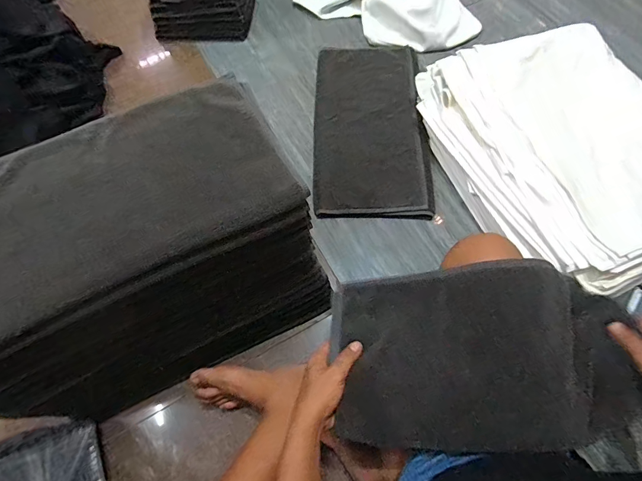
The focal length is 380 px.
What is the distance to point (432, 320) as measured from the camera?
578 mm

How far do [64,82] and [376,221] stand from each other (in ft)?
2.754

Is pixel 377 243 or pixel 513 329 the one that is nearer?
pixel 513 329

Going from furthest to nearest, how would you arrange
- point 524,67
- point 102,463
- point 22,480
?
point 524,67, point 102,463, point 22,480

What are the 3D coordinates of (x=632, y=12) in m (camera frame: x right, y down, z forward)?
(0.903, -0.662, 1.111)

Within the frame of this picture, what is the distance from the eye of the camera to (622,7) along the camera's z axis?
1.131 meters

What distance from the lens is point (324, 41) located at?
3.592 ft

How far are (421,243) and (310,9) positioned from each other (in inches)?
31.31

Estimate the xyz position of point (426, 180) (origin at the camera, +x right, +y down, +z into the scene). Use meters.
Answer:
(0.233, -0.131, 0.845)

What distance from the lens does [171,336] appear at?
66.3 centimetres

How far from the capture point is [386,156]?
2.898 ft

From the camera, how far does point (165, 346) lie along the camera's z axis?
65.8cm

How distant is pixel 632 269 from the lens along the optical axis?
0.685 meters

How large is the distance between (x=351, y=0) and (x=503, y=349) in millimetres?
1029

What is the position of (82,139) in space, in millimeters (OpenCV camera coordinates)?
(-317, -135, 512)

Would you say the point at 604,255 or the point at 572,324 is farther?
the point at 604,255

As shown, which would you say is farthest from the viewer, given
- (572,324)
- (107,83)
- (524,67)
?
(107,83)

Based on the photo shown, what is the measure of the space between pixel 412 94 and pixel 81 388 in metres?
0.909

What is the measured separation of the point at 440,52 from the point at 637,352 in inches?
32.48

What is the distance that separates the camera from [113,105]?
99.1 centimetres

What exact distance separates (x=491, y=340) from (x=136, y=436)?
620 millimetres

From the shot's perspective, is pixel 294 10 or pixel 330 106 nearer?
pixel 330 106

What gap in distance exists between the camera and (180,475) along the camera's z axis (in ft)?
2.177
